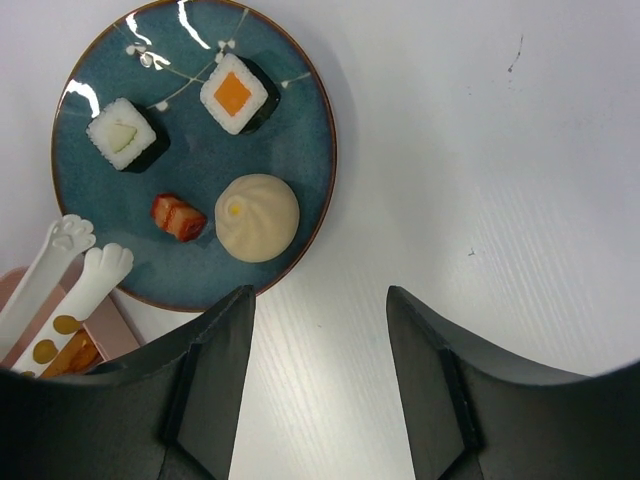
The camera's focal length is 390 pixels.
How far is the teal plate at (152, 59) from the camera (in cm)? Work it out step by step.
True size ~ 21.2 cm
Edge pixels: (105, 30), (288, 270)
Apparent size = sqrt((288 - 105)**2 + (270 - 30)**2) = 302 px
Depth = focal length * true size / apparent size = 390 * 21.2 / 302 = 27.4 cm
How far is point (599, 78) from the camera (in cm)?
24.1
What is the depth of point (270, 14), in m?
0.278
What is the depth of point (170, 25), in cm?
26.8
